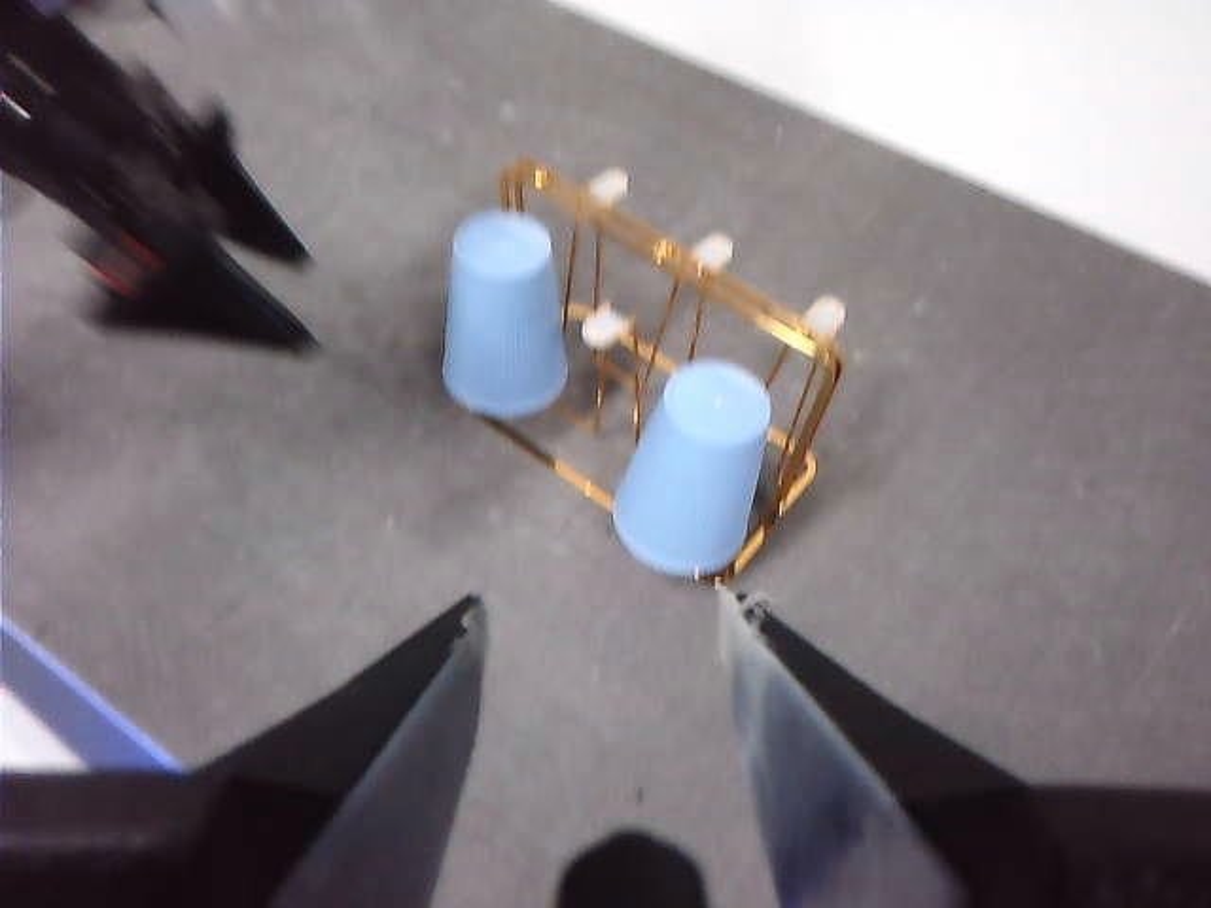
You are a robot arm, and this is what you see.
> What's the cup at pixel (506,360)'s width?
Options: 6.5 cm | 11.5 cm
6.5 cm
> The cup at pixel (506,360) — real length?
Options: 12.8 cm | 8.2 cm
12.8 cm
> How far off is the cup at pixel (506,360) from whoever took this picture?
Options: 50.6 cm | 26.5 cm
50.6 cm
